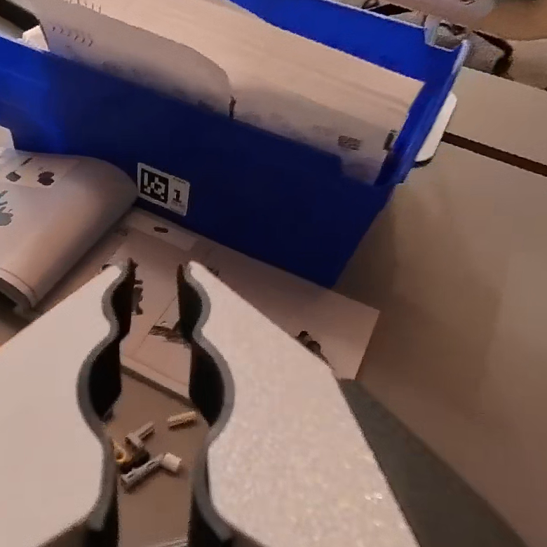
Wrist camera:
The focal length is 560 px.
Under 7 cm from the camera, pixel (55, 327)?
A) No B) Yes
A
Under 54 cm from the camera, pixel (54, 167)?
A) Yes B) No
A
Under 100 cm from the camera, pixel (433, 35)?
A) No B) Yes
B
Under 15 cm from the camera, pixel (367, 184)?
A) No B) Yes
A
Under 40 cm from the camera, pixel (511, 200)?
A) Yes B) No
B
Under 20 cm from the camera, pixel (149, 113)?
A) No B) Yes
A
